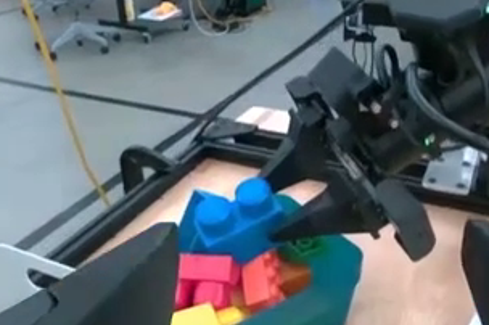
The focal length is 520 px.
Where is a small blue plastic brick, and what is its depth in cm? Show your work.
Pixel: (235, 224)
Opposite edges: (222, 253), (243, 182)
Span in the image = √((243 - 222)² + (253 - 182)²) = 74 px
Physical span ≈ 5.5 cm
Depth = focal length × physical span / span in the image = 520 × 5.5 / 74 = 38.6 cm
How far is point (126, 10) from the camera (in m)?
4.457
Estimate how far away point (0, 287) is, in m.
0.404
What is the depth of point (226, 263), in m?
0.377
